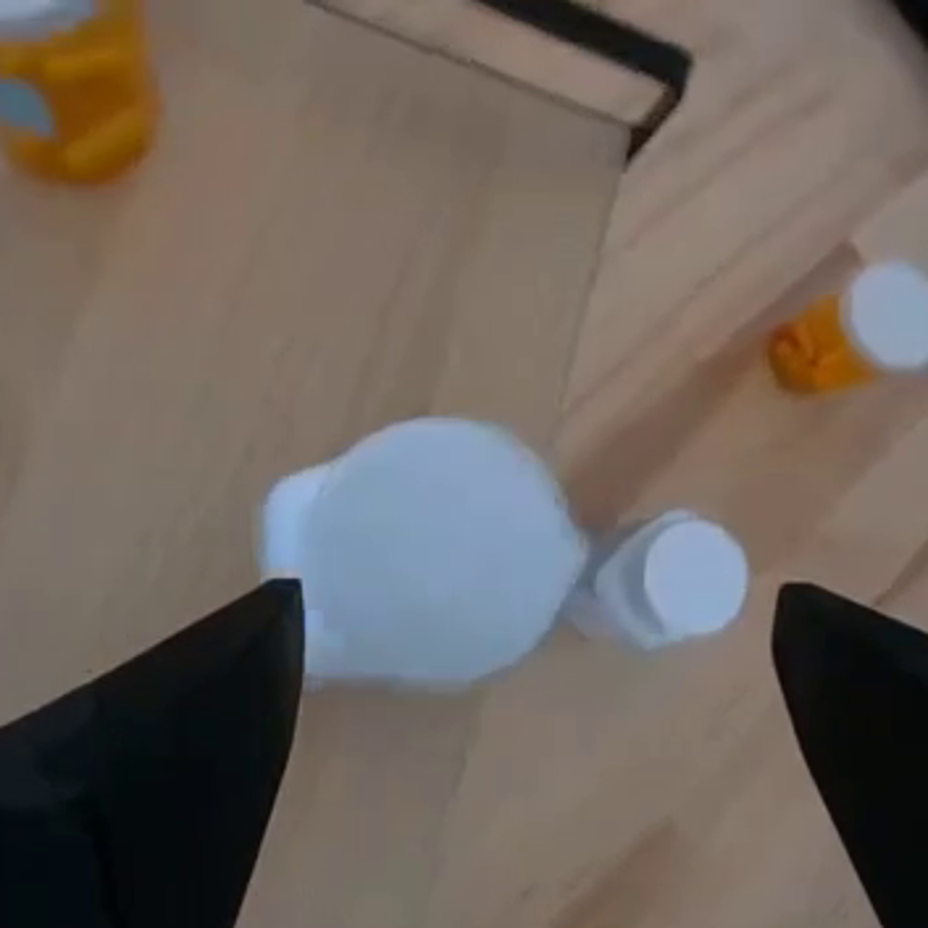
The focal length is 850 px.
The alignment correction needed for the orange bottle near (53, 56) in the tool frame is 3.4 inches to the left and 3.0 inches up.
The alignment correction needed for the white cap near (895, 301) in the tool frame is 6.3 inches to the right and 0.3 inches up.
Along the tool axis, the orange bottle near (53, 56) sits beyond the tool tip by 2.9 inches.
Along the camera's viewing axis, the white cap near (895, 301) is 13.6 inches out.
